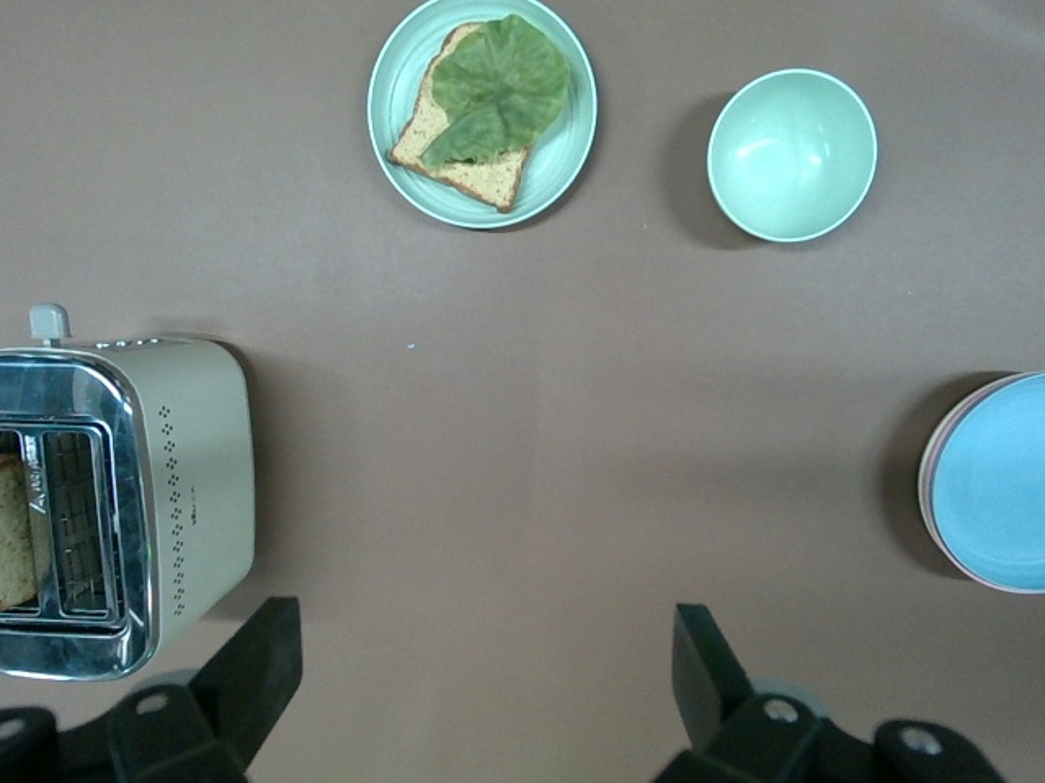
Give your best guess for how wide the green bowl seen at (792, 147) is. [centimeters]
Roughly 13.4 centimeters.
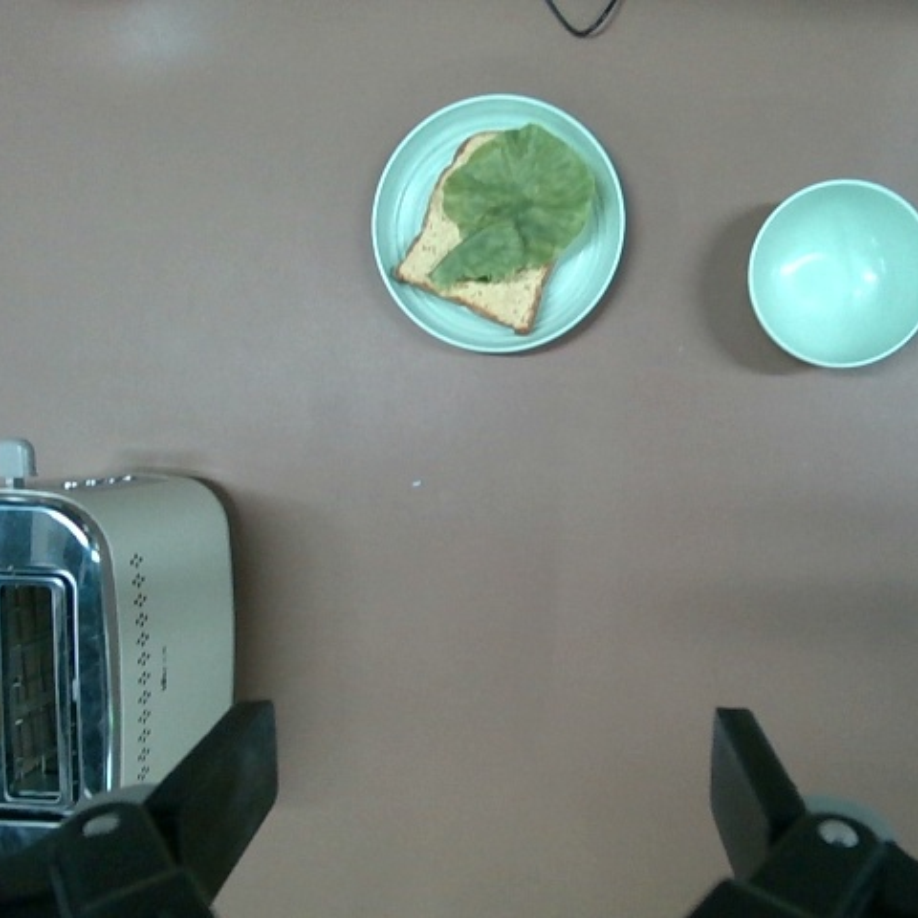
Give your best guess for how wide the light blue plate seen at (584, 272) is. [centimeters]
Roughly 19.9 centimeters.
